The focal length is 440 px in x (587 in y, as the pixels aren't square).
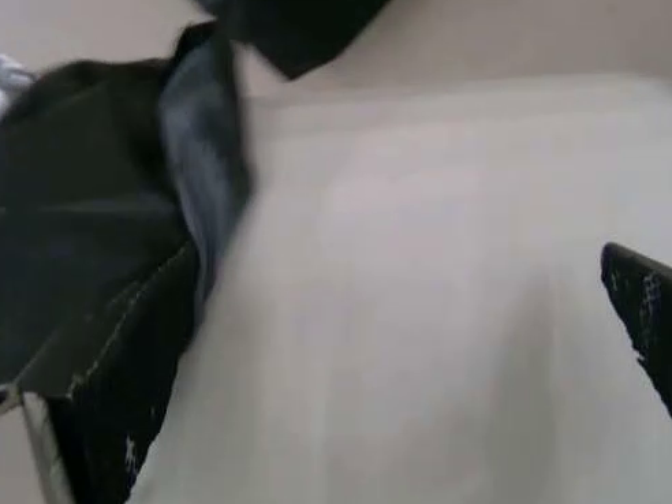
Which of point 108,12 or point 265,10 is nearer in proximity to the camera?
point 265,10

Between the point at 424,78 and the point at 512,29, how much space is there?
12.0 cm

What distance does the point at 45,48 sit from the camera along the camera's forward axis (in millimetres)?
647

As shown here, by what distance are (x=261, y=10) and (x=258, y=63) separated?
140mm

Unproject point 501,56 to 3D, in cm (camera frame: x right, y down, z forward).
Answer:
(20.1, -17.8, 52.5)

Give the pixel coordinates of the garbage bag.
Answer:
[68, 223]

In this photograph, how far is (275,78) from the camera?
0.62 m

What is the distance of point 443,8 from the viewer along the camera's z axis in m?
0.49

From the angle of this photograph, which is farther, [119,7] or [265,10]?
[119,7]

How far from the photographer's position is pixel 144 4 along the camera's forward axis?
553mm

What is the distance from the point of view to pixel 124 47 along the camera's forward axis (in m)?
0.62

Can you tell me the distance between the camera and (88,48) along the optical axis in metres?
0.63

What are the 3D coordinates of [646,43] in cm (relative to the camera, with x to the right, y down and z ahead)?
(34.7, -17.5, 47.4)

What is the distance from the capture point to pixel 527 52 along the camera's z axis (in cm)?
51.3

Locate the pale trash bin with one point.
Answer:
[465, 318]

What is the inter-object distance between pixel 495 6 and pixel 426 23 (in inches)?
3.02

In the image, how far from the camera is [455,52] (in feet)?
1.75

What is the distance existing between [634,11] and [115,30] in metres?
0.63
